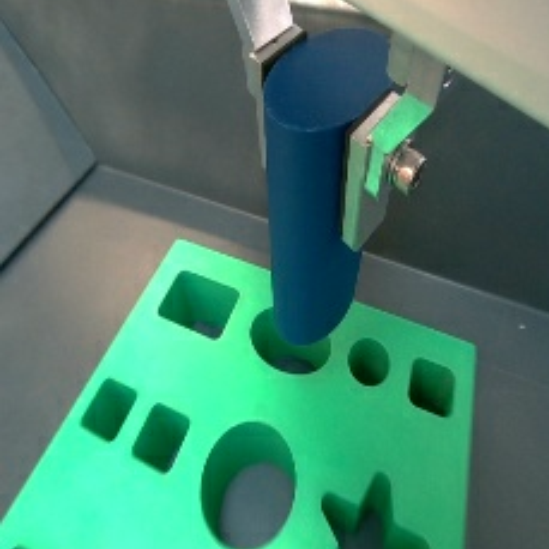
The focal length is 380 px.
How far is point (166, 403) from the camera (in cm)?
23.0
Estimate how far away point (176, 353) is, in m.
0.248
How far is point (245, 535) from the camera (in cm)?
23.4
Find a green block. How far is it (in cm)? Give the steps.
Location: (195, 389)
Edges: (75, 406), (471, 406)
Span in the image = 471 - 75 = 396 px
Physical span ≈ 24.2 cm
Distance from the camera = focal length · physical span / span in the image = 380 · 24.2 / 396 = 23.2 cm
